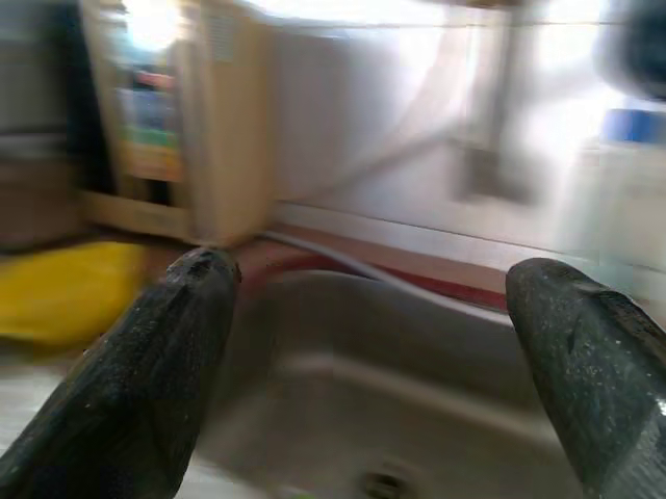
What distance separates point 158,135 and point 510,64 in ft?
1.30

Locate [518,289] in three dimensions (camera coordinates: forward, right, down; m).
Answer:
(0.094, 0.042, 0.011)

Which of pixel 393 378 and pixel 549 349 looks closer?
pixel 549 349

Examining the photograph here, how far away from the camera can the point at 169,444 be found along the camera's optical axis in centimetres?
6.5

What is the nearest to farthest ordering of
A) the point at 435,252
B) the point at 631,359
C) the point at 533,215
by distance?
the point at 631,359
the point at 533,215
the point at 435,252

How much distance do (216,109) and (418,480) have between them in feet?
1.50

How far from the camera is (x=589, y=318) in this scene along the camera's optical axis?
0.235ft

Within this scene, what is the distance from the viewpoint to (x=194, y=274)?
7.8 centimetres

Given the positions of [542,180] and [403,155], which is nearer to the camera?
[542,180]

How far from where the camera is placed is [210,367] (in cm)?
8.0

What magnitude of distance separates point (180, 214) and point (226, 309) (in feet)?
1.46

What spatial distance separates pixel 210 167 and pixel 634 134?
16.71 inches

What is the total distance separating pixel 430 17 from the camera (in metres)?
0.47

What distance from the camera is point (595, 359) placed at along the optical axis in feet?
0.22

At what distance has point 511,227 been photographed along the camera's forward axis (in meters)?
0.50

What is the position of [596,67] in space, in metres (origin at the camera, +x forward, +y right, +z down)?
(0.415, 0.265, -0.177)

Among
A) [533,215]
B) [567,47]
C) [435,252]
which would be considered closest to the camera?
[567,47]

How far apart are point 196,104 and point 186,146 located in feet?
0.16

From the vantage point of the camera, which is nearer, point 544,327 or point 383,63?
point 544,327

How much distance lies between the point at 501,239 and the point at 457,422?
0.23m

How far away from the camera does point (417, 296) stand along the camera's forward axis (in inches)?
18.69

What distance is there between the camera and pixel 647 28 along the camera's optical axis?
1.167 feet

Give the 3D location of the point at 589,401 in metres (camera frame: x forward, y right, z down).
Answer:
(0.069, 0.043, 0.027)
